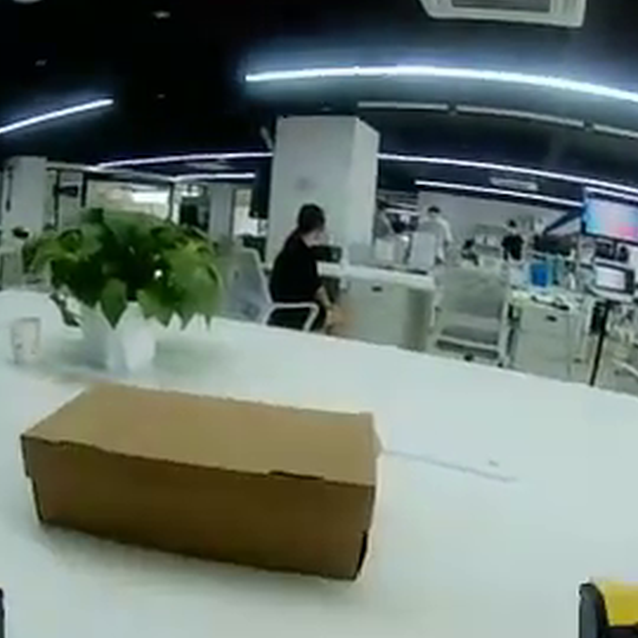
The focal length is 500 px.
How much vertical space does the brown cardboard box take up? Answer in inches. 3.7 inches
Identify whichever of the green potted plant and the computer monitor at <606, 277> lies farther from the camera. the computer monitor
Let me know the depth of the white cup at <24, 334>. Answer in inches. 34.1 inches
